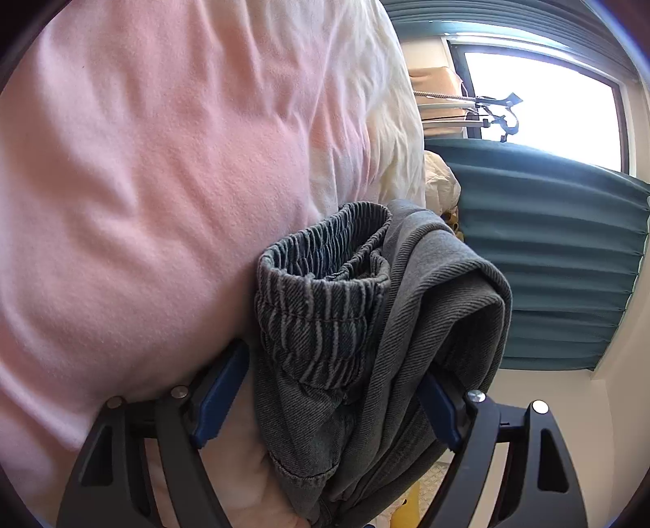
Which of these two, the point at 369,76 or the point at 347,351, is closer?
the point at 347,351

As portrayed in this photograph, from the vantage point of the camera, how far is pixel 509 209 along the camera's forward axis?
1.08m

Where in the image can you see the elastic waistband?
[325, 284]

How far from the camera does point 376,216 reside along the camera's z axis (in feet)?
0.49

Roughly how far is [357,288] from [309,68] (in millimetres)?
128

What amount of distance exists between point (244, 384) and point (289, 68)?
0.509ft

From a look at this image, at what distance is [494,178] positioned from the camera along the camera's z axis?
102.8 cm

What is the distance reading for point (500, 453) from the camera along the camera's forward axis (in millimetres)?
1003

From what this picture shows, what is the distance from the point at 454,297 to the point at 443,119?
1.13m

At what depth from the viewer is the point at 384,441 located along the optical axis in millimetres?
94

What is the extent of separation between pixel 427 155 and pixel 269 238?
1.05 meters

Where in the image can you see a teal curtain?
(549,268)

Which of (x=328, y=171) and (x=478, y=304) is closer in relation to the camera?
(x=478, y=304)

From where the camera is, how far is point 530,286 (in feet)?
3.99

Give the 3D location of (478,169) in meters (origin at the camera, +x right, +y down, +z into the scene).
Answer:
(0.822, -0.575, 1.043)

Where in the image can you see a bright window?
(540, 110)

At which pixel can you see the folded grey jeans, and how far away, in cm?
(366, 325), 8.7 cm

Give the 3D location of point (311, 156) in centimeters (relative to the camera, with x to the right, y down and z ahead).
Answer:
(-0.7, -6.4, 12.1)

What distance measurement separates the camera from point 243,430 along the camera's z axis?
9.3 cm

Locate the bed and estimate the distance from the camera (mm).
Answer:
(134, 195), 47 mm

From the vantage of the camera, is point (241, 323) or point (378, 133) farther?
point (378, 133)

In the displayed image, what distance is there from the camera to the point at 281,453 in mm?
94
